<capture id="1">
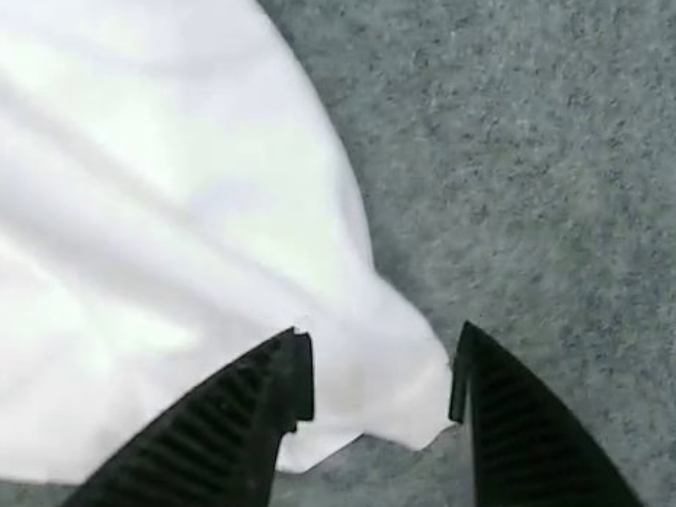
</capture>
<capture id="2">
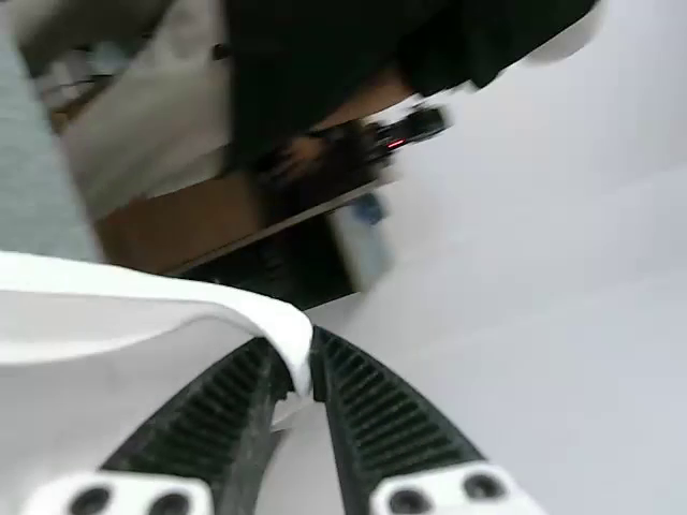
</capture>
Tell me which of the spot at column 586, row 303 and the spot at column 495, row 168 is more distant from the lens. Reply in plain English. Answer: The more distant is the spot at column 495, row 168.
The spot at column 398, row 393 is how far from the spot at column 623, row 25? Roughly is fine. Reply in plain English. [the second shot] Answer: My estimate is 70 in.
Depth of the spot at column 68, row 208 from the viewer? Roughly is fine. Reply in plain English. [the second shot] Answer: Approximately 21 in.
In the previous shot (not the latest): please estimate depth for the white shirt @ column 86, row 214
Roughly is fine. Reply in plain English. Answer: Somewhere near 8 in.
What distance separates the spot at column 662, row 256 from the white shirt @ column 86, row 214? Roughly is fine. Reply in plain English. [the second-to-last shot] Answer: 7 in or so.
